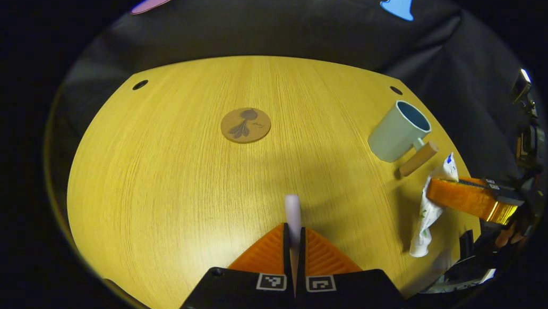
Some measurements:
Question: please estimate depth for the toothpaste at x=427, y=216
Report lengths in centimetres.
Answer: About 12.1 cm.

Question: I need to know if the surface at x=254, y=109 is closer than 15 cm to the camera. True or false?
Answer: False.

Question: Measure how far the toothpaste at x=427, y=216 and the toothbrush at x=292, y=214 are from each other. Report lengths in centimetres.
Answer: About 16.0 cm.

